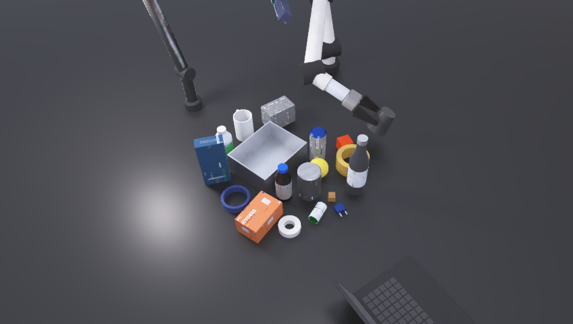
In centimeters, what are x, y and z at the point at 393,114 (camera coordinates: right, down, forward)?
(36.2, -16.1, 140.0)

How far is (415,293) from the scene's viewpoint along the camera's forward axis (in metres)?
1.096

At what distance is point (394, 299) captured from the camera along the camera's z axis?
1.086 metres

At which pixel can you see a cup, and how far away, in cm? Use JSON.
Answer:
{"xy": [383, 121], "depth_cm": 138.7}

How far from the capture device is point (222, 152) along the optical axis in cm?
127.8

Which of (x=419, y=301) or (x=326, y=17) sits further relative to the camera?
(x=326, y=17)

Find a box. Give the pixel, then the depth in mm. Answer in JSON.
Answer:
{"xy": [279, 112], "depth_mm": 1484}

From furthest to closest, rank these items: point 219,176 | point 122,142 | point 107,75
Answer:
1. point 107,75
2. point 122,142
3. point 219,176

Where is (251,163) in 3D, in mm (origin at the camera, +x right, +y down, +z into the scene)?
(-122, 6, 1428)

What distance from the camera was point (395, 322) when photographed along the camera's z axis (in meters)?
1.045

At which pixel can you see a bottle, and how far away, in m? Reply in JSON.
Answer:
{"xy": [358, 167], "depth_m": 1.227}

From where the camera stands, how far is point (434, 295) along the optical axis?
1089 millimetres

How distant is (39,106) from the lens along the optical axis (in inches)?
65.66

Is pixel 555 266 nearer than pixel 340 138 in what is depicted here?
Yes

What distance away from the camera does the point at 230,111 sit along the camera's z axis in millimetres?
1614

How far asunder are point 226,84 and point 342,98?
0.552 meters

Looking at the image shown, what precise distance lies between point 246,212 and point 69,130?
2.724ft

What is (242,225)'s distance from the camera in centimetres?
120.5

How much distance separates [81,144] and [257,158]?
659 mm

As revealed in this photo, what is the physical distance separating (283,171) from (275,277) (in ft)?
0.991
